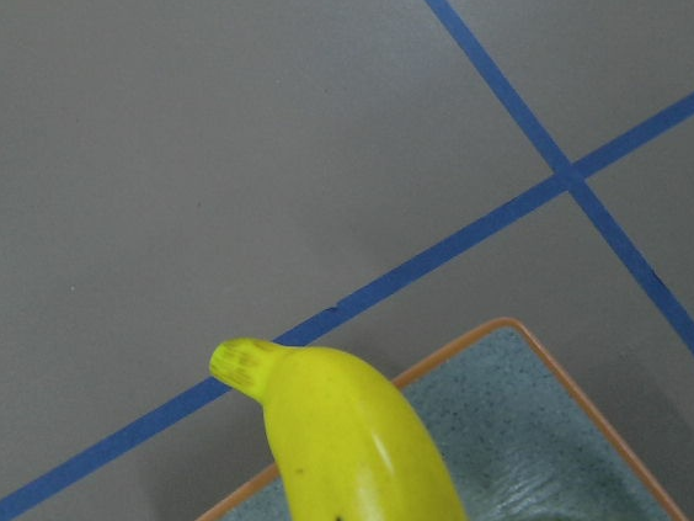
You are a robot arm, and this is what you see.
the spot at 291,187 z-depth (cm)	28.8
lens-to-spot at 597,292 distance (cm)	27.1
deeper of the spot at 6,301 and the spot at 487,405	spot at 6,301
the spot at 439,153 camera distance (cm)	29.1
